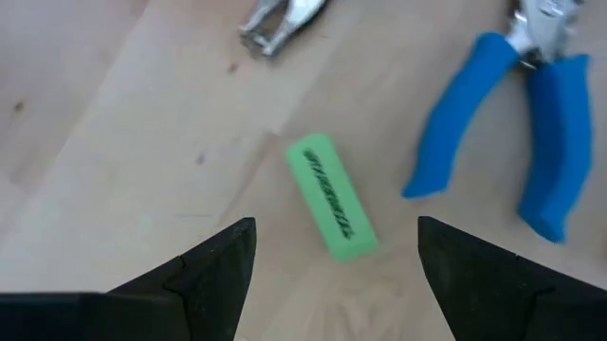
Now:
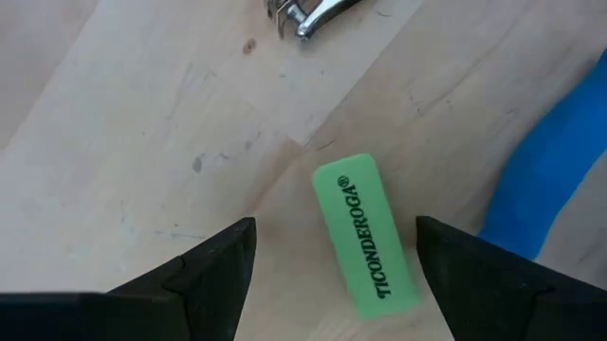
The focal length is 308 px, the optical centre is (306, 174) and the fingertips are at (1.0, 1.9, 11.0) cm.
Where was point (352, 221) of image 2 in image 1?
[317, 180]
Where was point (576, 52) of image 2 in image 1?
[460, 44]
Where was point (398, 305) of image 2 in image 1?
[360, 242]
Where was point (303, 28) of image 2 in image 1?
[267, 51]
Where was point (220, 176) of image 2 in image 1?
[218, 165]
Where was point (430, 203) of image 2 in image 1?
[375, 165]
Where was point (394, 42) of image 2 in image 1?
[334, 54]
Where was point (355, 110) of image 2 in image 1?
[312, 105]
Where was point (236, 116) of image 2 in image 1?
[226, 119]
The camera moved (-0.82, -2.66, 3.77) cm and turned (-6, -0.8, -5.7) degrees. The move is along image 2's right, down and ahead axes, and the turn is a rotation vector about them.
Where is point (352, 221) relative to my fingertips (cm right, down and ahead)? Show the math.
Match in image 1: (317, 180)
Lens distortion: small
Without the rotation = (317, 180) rotated by (6, 0.8, 5.7) degrees = (322, 149)
Parallax in y = 149 - 221 = -72 px
Pixels from centre = 149 - 174 = -25 px
Depth = (focal length * move down - pixels from centre * move ahead) / parallax = (308 * (-2.66) - (-25) * 3.77) / (-72) = (-819.28 - (-94.25)) / (-72) = -725.03 / (-72) = 10.1 cm
Right of the camera = (x - centre x) * depth / focal length = (352 - 306) * 10.1 / 308 = 1.5 cm
Down from the camera = (y - centre y) * depth / focal length = (221 - 174) * 10.1 / 308 = 1.5 cm
From the fingertips = (right, down, depth) - fingertips = (1.5, 1.5, 10.1) - (1.0, 1.9, 11.0) = (0.5, -0.4, -0.9) cm
Would closing now pinch that exact spot? yes
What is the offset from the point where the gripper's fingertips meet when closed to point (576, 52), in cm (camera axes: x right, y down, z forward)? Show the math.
Match in image 1: (460, 44)
Lens distortion: small
Without the rotation = (460, 44) rotated by (6, 0.8, 5.7) degrees = (488, 20)
Parallax in x = 488 - 576 = -88 px
Pixels from centre = 488 - 306 = 182 px
Depth = (focal length * move right - pixels from centre * move ahead) / parallax = (308 * (-0.82) - 182 * 3.77) / (-88) = (-252.56 - 686.14) / (-88) = -938.7 / (-88) = 10.7 cm
Right of the camera = (x - centre x) * depth / focal length = (576 - 306) * 10.7 / 308 = 9.4 cm
Down from the camera = (y - centre y) * depth / focal length = (52 - 174) * 10.7 / 308 = -4.2 cm
From the fingertips = (right, down, depth) - fingertips = (9.4, -4.2, 10.7) - (1.0, 1.9, 11.0) = (8.4, -6.1, -0.3) cm
Would closing now pinch that exact spot? no
